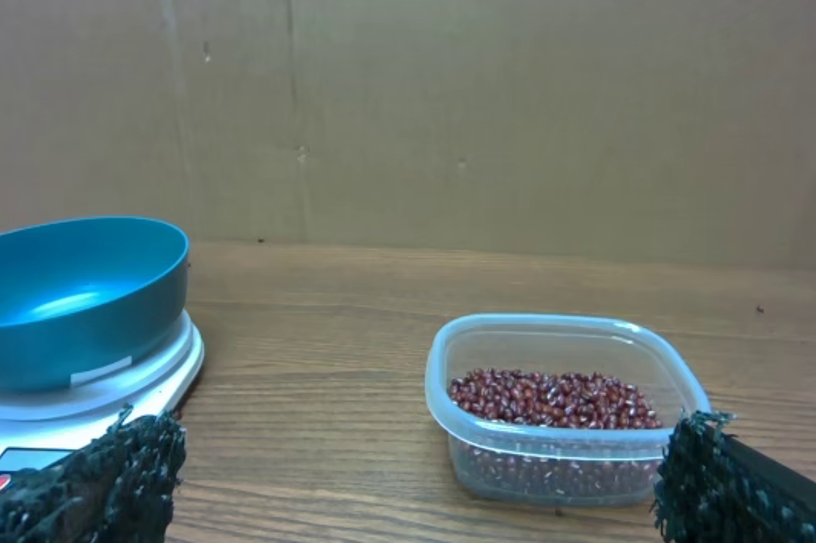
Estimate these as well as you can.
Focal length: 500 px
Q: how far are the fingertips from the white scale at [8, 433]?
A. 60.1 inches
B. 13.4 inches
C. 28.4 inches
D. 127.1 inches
B. 13.4 inches
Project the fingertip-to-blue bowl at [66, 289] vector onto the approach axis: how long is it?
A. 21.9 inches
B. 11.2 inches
B. 11.2 inches
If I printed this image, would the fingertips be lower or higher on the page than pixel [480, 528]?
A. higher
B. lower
A. higher
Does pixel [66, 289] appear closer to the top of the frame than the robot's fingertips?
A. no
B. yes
B. yes
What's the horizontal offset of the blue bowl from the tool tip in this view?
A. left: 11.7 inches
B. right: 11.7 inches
A. left: 11.7 inches
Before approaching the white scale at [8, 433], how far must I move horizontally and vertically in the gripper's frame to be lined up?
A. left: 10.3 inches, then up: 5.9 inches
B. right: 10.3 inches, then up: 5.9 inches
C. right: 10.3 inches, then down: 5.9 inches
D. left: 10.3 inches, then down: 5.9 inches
D. left: 10.3 inches, then down: 5.9 inches
